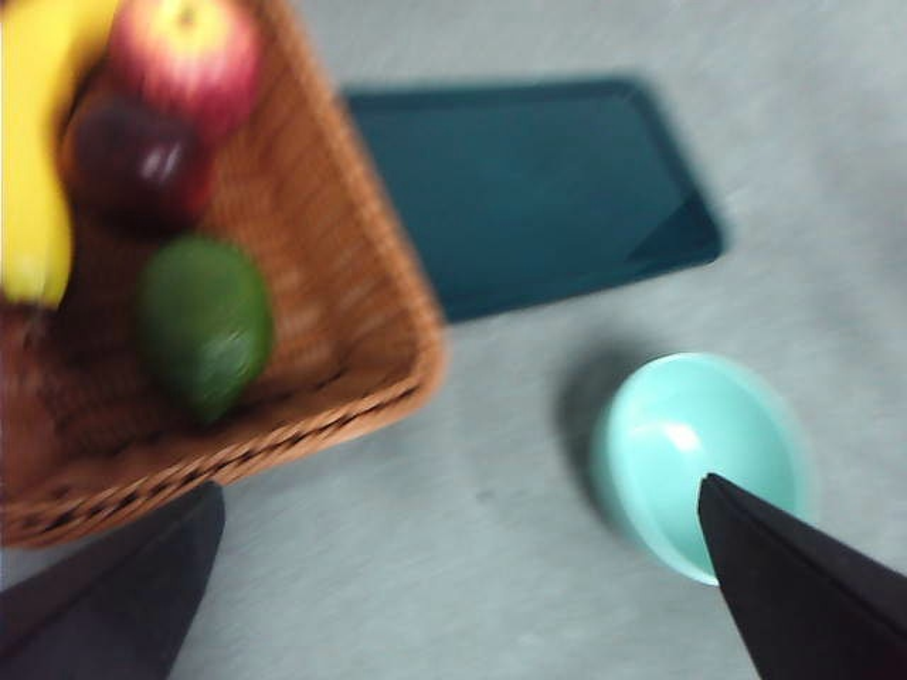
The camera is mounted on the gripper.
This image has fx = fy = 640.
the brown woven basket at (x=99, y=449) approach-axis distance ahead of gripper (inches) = 5.5
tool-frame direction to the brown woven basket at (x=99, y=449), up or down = down
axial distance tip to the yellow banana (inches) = 8.9
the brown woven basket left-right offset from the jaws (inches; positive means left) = 6.2
